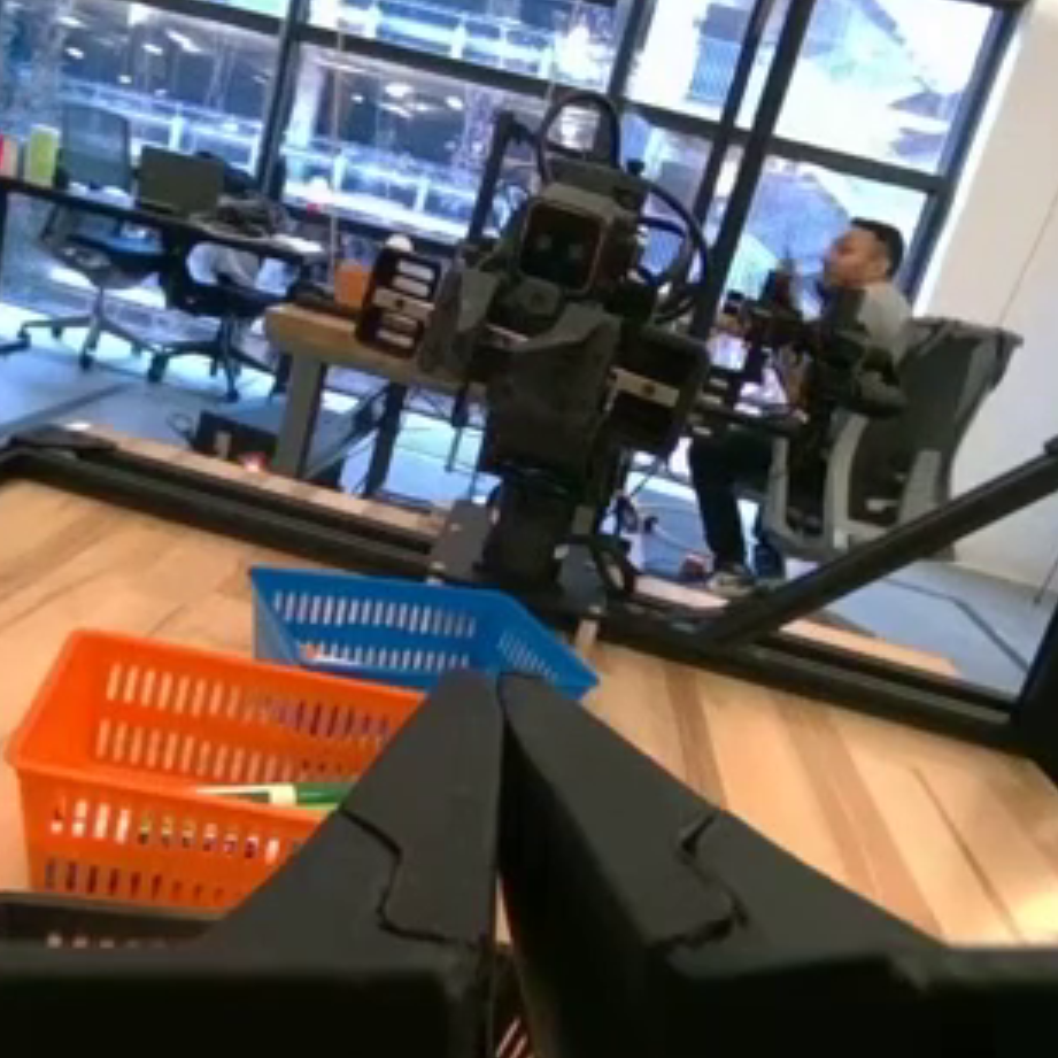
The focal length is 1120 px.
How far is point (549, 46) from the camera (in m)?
3.748
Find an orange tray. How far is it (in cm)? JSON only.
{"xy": [156, 721], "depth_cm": 45.9}
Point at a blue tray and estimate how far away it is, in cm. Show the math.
Location: (377, 628)
Opposite edges: (255, 618), (573, 651)
Size in the image = sqrt((573 - 255)^2 + (651 - 618)^2) = 320 px
True size: about 16.0 cm
Depth = focal length * true size / size in the image = 1120 * 16.0 / 320 = 56.0 cm
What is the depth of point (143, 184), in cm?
379.7
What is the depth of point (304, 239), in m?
3.898
